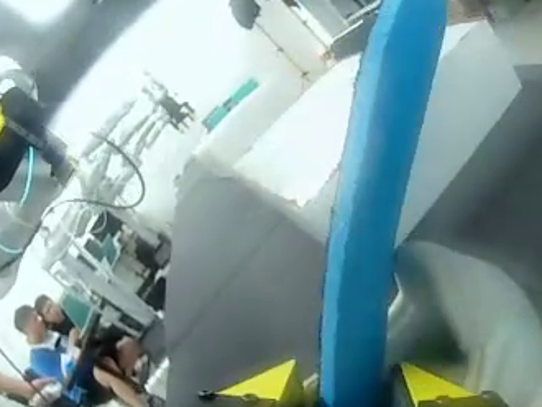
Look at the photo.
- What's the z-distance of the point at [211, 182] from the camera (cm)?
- roughly 139 centimeters
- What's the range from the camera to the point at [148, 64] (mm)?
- roughly 4066 millimeters
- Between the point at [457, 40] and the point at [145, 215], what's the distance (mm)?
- roughly 4244 millimeters
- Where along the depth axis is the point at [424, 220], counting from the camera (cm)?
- roughly 30 centimeters
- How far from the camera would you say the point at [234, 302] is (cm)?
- roughly 50 centimeters
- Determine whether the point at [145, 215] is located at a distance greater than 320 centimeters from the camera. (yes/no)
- yes
